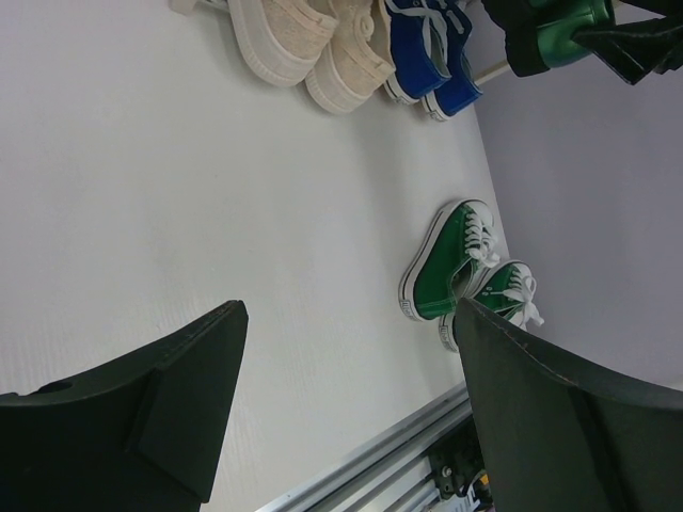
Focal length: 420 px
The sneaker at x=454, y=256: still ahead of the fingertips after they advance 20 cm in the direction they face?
Yep

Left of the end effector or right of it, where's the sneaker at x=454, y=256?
Right

